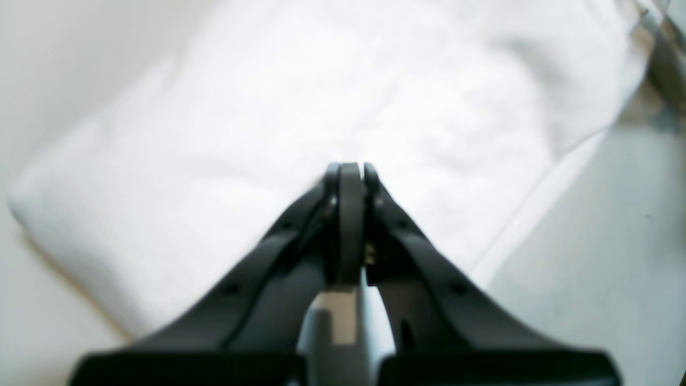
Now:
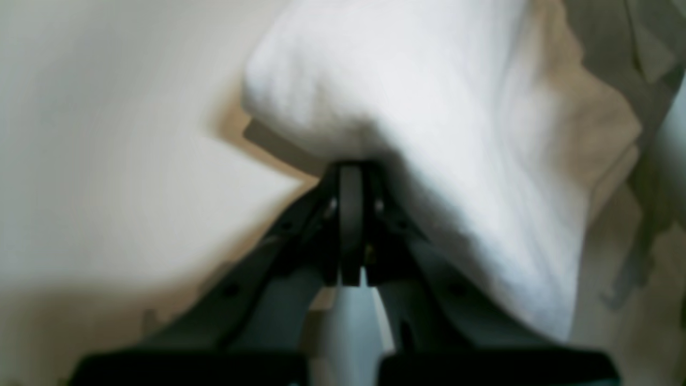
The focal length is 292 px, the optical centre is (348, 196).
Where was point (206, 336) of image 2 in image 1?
on the gripper
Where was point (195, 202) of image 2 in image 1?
[53, 349]
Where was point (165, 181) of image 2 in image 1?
[20, 332]
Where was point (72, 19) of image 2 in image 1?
out of view
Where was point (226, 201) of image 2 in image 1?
[86, 343]
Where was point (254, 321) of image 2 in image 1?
on the gripper
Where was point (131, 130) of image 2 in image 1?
out of view
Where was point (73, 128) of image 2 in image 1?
out of view
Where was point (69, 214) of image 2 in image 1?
out of view
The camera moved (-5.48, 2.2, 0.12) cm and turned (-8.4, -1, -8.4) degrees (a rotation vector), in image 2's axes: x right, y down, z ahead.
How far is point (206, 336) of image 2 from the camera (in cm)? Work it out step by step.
Same point in image 1: it moves with the camera, so can't triangulate
Depth by eye ≈ 5.3 cm
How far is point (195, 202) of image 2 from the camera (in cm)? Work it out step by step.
Same point in image 1: (53, 349)
Lens distortion: too large to triangulate
Depth by eye ≈ 11.2 cm
